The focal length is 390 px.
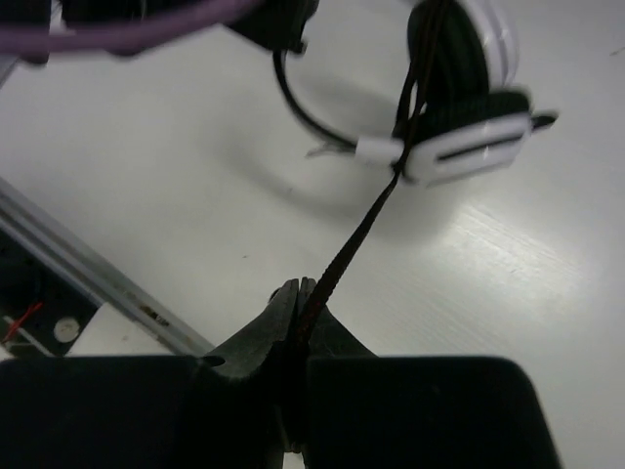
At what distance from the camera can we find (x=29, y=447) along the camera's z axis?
0.030 metres

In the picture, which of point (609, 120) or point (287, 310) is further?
point (609, 120)

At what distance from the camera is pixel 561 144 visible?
40.3 cm

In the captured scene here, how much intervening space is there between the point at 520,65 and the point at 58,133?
0.564 metres

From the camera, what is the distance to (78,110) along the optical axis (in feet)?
1.614

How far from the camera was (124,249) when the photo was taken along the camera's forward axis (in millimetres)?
450

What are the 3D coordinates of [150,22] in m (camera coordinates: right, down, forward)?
(-0.063, -0.083, 0.148)

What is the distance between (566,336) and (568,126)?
218 mm

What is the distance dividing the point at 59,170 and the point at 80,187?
40 mm

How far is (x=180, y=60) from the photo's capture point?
48.4cm

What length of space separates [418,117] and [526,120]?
0.074 m

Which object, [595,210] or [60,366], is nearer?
[60,366]

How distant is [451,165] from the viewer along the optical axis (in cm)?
27.7

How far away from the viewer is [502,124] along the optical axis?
26.1 cm

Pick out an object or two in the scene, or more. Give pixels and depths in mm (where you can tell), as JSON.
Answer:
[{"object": "ear cups", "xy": [470, 88], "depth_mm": 270}, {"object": "thin black cable", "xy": [355, 234]}]

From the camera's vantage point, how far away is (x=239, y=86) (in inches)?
18.36

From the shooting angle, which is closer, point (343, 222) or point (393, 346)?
point (393, 346)

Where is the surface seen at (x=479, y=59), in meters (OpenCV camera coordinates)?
(0.113, -0.122, 0.262)
